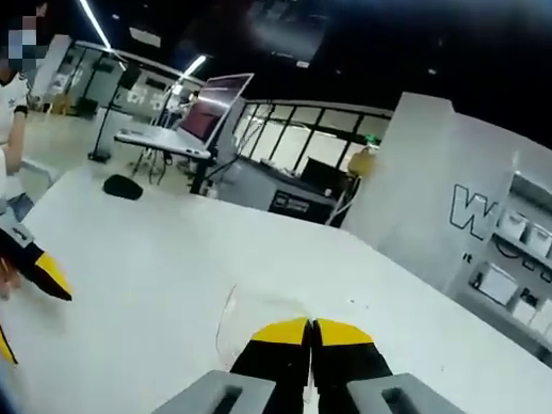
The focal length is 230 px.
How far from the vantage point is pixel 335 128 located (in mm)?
4077

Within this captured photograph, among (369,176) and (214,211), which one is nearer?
(214,211)

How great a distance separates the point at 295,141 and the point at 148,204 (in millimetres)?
4605

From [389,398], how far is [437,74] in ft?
9.787

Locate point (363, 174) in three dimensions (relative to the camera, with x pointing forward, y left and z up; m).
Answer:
(2.461, -1.016, 0.387)

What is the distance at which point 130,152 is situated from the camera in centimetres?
338.6

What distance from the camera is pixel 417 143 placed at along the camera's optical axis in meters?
2.312

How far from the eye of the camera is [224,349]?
0.653 feet

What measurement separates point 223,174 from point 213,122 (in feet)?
7.936

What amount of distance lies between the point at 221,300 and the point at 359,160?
2.533 metres

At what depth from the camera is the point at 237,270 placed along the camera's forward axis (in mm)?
368

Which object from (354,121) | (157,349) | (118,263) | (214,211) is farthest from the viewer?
(354,121)

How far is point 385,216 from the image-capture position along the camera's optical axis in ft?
8.233

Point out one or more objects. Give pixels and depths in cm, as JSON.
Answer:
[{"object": "laptop", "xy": [207, 114], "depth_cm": 60.9}]

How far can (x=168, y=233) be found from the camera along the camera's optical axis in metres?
0.382

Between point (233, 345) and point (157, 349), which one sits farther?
point (233, 345)

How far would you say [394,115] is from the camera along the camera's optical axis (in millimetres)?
2563

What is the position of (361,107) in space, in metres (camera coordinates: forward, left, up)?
(3.653, -1.531, 1.872)
